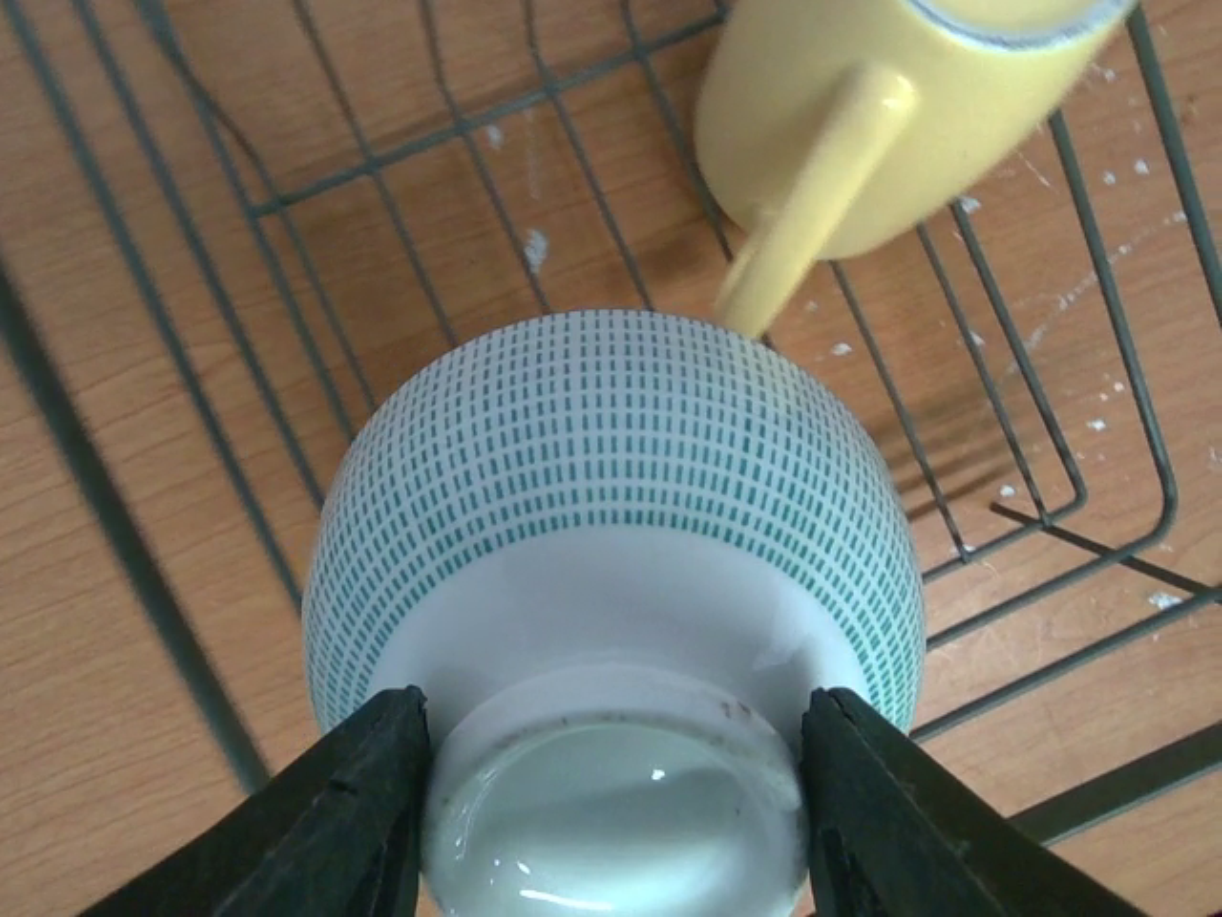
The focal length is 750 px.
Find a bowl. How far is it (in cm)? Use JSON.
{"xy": [613, 495], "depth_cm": 9.2}
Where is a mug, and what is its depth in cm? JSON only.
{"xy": [879, 98], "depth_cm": 14.5}
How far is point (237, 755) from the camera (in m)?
0.249
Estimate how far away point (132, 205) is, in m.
0.233
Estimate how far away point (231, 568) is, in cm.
24.5
